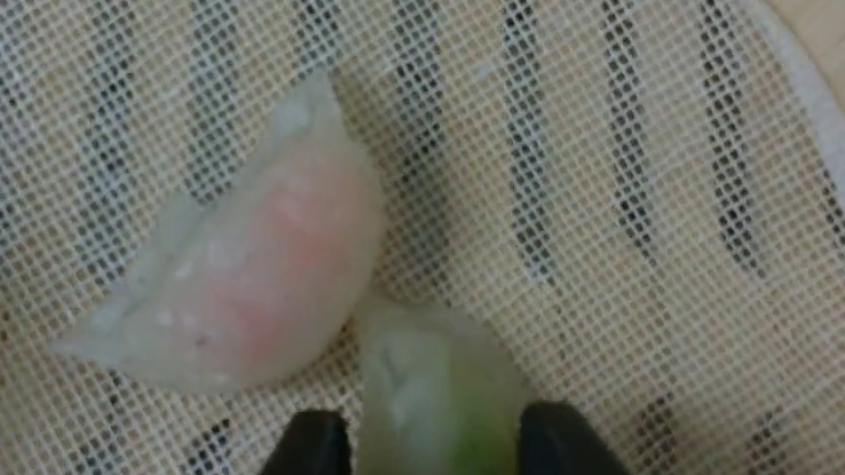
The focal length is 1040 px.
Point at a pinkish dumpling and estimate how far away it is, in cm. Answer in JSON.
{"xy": [230, 306], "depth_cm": 12.6}
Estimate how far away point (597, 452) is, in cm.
10.2
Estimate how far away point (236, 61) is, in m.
0.140
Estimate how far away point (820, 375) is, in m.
0.133
